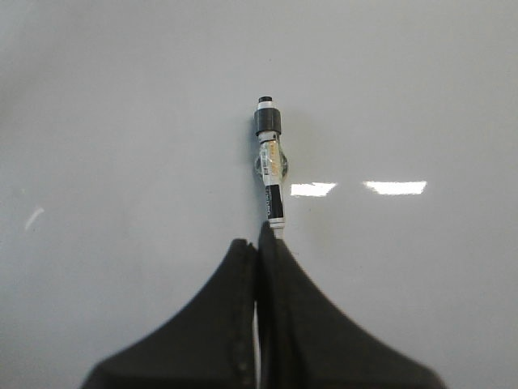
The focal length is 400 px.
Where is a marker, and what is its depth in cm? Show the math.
Pixel: (273, 164)
Endpoints: (257, 168), (286, 166)
Size in the image = √((286 − 257)² + (168 − 166)²) = 29 px
Real size ≈ 2.7 cm
Distance = focal length × real size ÷ size in the image = 400 × 2.7 ÷ 29 = 37.2 cm
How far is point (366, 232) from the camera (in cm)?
36.1
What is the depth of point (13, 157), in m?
0.369
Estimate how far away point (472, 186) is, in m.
0.364
